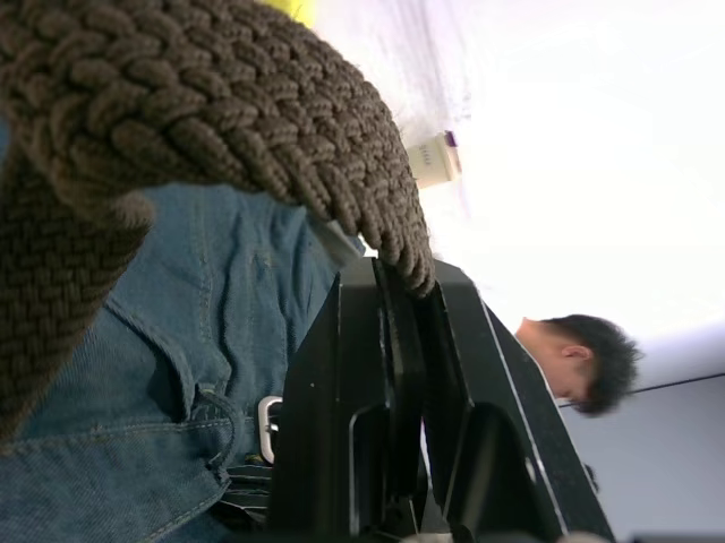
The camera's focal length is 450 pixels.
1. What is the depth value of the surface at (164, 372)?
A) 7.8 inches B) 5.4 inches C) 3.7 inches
A
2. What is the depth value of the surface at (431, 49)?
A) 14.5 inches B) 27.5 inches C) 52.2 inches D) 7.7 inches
B
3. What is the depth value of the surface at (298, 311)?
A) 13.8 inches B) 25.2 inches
A
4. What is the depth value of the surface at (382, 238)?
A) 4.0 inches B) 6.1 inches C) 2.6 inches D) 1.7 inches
C
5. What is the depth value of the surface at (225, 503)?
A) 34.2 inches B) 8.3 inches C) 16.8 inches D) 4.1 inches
B
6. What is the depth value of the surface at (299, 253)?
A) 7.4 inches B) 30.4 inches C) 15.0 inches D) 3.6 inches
C
